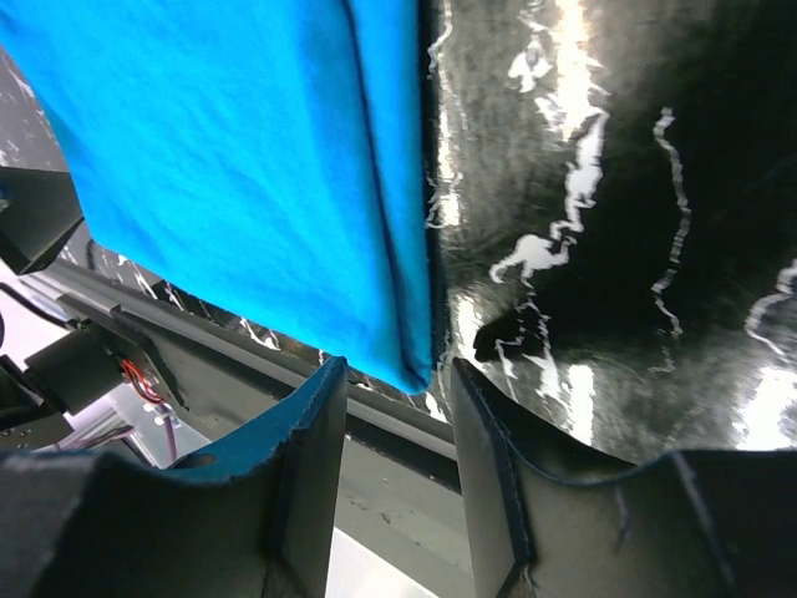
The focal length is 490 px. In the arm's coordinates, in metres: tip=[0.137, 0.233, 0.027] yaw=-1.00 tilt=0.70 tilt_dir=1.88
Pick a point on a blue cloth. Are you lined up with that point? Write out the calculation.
Blue cloth: at (239, 136)
Spot straight below the gripper: (420, 347)
Gap right in the picture ≈ -0.064 m
Gap up in the picture ≈ 0.056 m
Picture right, in the arm's axes = (cos(yaw), sin(yaw)) = (cos(-1.00), sin(-1.00)) = (0.540, -0.841)
Picture up, in the arm's axes = (-sin(yaw), cos(yaw)) = (0.841, 0.540)
Move = gap right × picture right + gap up × picture up = -0.064 × (0.540, -0.841) + 0.056 × (0.841, 0.540) = (0.013, 0.084) m
Target = tip + move = (0.137, 0.233) + (0.013, 0.084) = (0.150, 0.317) m
Length of the move = √(0.013² + 0.084²) = 0.085 m
Lined up (within 0.02 m)? 0.085 ≥ 0.02, so no
